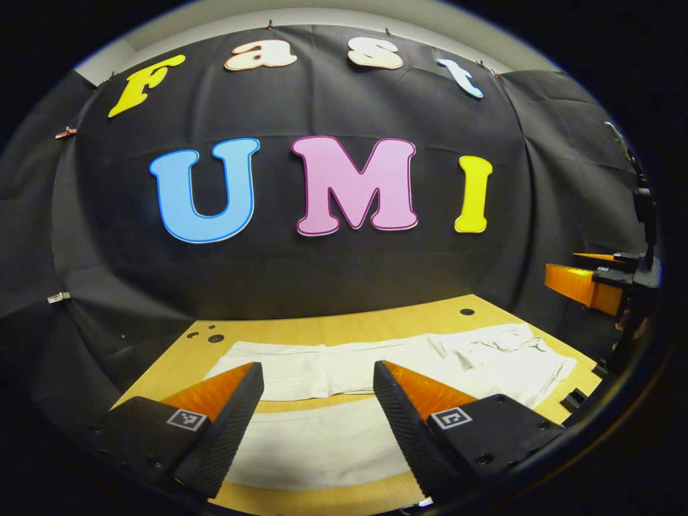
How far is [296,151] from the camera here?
0.509 metres

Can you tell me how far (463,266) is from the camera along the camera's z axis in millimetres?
717

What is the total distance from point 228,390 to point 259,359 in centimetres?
45.3

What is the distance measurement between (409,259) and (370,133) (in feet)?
1.374

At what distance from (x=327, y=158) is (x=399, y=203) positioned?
23.5 cm

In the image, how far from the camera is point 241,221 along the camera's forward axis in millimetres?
540

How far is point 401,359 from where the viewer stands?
1.574 ft

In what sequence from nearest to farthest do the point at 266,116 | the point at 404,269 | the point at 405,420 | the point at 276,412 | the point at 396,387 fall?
the point at 405,420 < the point at 396,387 < the point at 276,412 < the point at 266,116 < the point at 404,269

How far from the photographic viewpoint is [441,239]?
2.176 feet

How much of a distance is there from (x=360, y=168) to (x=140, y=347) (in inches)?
38.03

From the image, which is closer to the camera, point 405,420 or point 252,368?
point 405,420

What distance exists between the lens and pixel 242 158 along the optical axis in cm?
48.7

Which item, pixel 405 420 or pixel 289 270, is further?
pixel 289 270

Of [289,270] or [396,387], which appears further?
[289,270]

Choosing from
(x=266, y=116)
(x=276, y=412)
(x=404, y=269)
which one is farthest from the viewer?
(x=404, y=269)

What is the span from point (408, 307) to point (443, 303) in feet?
0.456

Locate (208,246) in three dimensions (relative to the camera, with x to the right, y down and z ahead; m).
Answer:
(-0.365, -0.037, 0.546)

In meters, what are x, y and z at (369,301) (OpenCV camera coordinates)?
(0.081, 0.153, 0.702)

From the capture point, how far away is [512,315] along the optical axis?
623mm

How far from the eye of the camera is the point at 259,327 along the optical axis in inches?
25.80

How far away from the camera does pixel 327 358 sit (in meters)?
0.491

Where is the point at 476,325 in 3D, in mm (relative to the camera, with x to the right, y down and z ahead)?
(419, 229, 600)

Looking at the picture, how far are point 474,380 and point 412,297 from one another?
1.285ft
